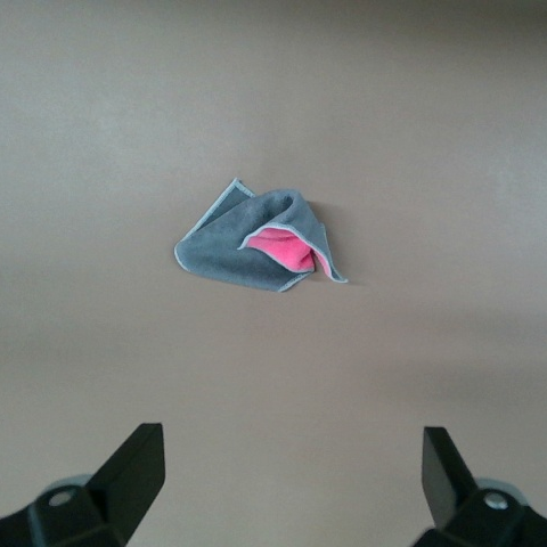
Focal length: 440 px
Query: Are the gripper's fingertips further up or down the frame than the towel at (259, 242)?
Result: The gripper's fingertips are further down in the frame.
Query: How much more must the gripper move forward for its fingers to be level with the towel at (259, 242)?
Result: About 363 mm.
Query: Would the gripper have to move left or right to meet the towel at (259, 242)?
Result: Looks like left.
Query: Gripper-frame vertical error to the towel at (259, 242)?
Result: The gripper should go 57 mm up.
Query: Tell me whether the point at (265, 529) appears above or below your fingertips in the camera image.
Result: In the camera image, the point at (265, 529) is below the fingertips.
